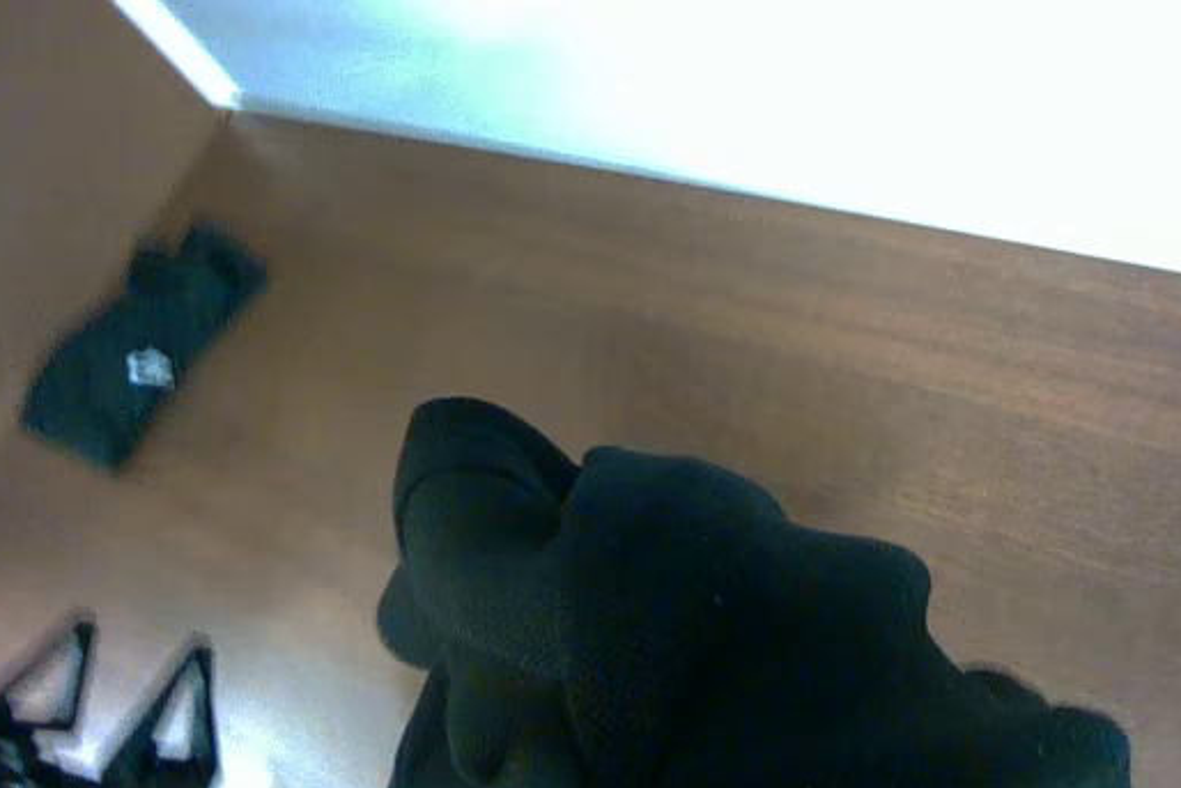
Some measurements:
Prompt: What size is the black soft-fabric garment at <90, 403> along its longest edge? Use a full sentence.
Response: The estimated length of the black soft-fabric garment at <90, 403> is 27.3 centimetres.

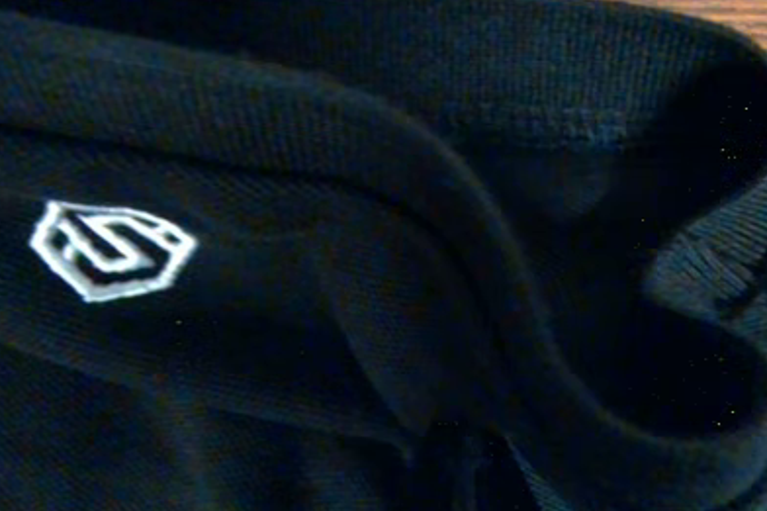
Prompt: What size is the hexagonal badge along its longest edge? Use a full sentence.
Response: The estimated length of the hexagonal badge is 2.2 centimetres.

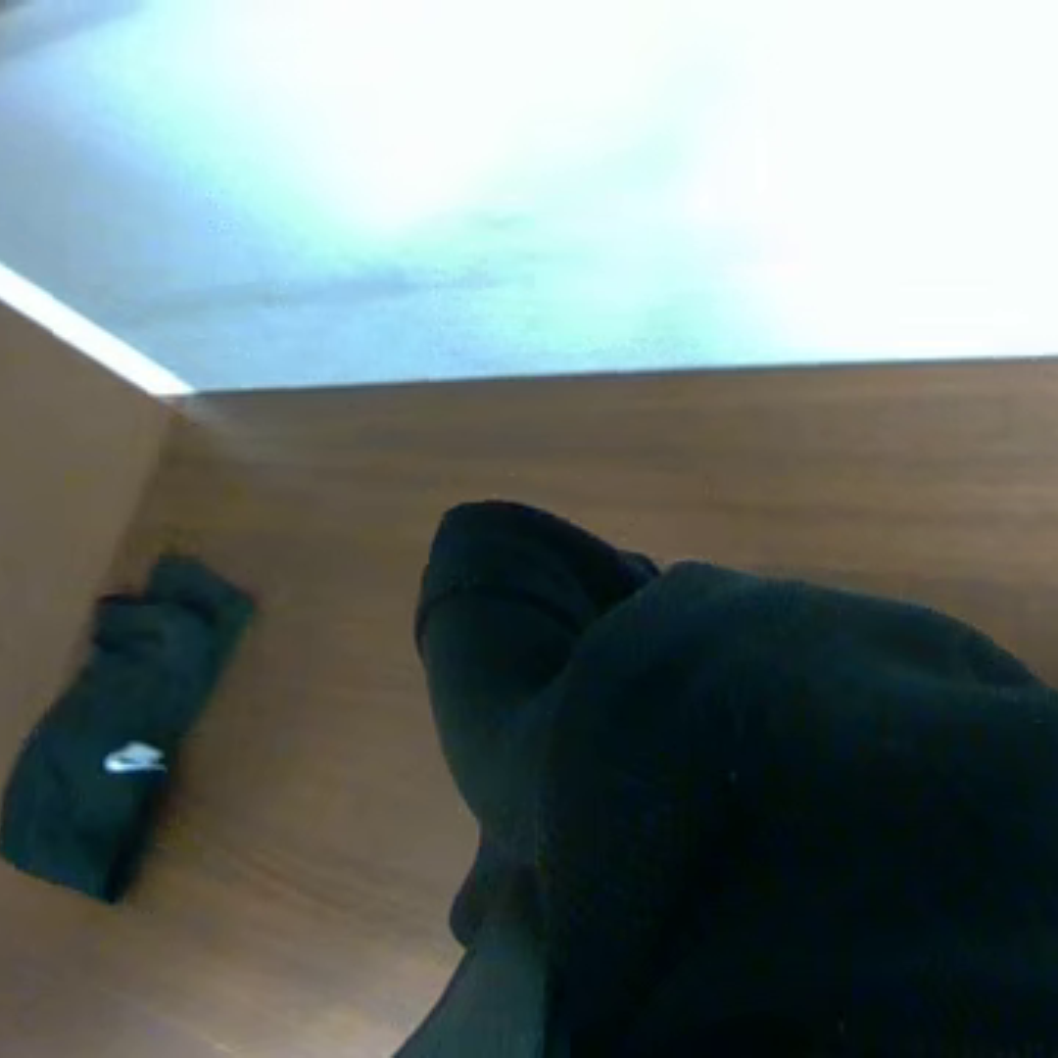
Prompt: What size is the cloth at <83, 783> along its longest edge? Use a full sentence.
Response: The estimated length of the cloth at <83, 783> is 27.8 centimetres.

